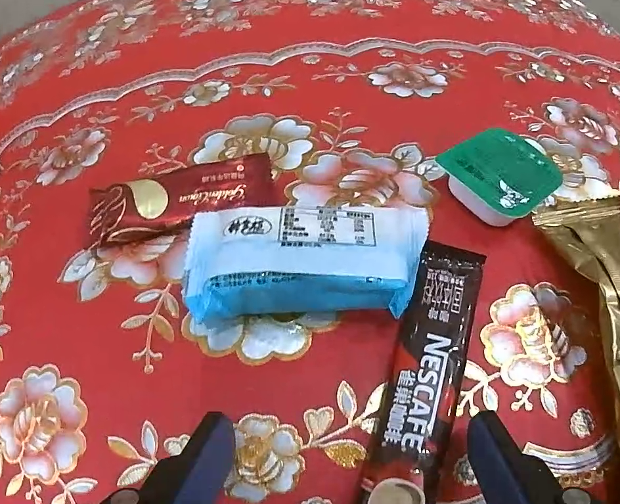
Query: How far back from the lens is the black coffee stick at (403, 458)?
Result: 10.3 cm
Query: Does this frame include the dark red chocolate wrapper? Answer yes or no.
Result: yes
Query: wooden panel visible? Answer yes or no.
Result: no
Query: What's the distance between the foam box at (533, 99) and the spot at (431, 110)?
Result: not found
Query: Locate the blue-and-white packet and estimate the distance from the camera (centimeters).
Result: (298, 261), 12.8 cm
